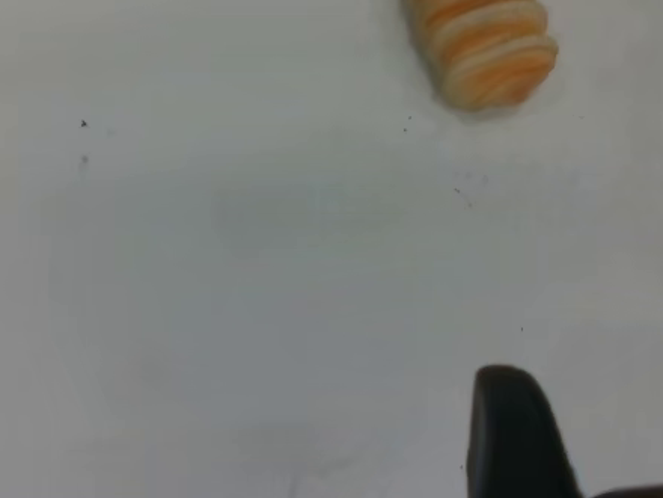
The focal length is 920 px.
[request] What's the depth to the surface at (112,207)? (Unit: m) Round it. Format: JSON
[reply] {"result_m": 0.46}
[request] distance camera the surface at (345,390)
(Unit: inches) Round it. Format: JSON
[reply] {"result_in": 17}
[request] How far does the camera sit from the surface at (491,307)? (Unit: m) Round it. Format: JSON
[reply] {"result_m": 0.45}
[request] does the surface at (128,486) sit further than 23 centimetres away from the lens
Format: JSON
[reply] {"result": true}
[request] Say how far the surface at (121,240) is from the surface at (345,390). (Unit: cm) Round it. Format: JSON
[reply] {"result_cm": 13}
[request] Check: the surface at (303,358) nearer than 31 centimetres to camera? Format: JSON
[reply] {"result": false}
